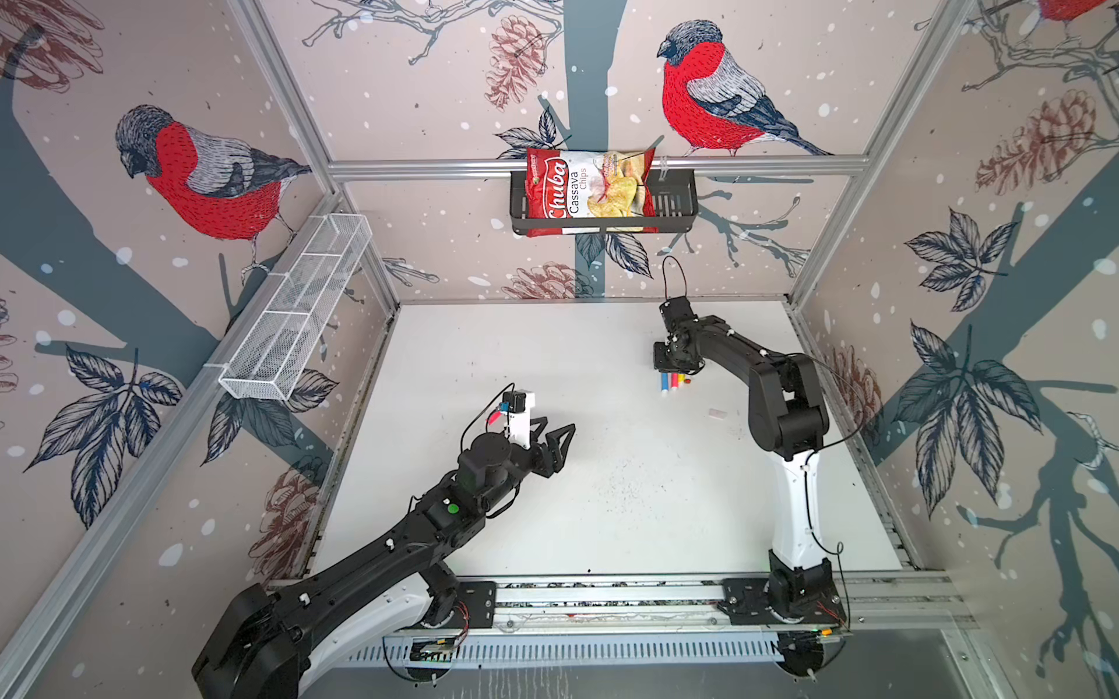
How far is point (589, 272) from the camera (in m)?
1.210
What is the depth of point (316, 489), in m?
0.926
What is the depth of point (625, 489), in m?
0.884
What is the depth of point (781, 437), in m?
0.593
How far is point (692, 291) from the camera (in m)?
1.267
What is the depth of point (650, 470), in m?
0.913
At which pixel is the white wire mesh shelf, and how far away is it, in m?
(310, 280), 0.847 m
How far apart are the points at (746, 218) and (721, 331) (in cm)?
48.8
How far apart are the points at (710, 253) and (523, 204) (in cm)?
54.0
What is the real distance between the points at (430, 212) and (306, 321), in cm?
45.6
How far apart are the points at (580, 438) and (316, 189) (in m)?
0.824
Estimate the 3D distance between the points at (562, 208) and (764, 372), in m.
0.527
